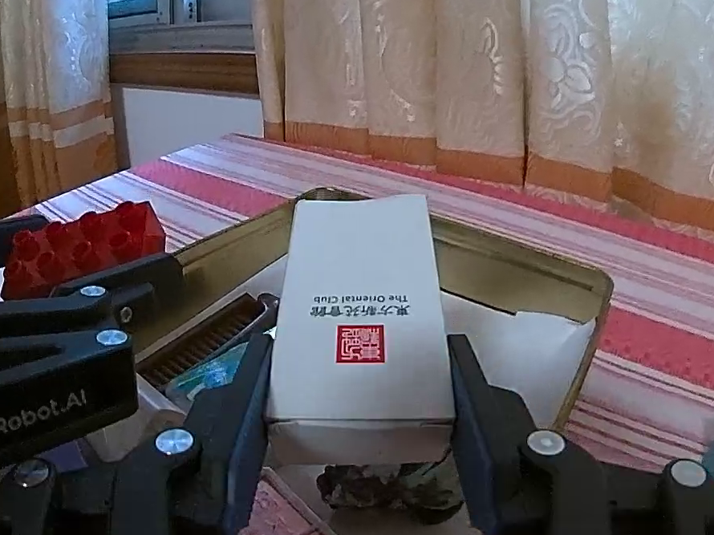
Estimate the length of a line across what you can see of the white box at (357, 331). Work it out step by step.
True span ~ 4.0 cm
Edges: (274, 336), (444, 327)
Span in pixels = sqrt((444 - 274)**2 + (336 - 327)**2) = 170 px
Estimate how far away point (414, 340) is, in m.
0.110
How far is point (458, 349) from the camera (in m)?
0.109
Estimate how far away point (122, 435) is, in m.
0.155
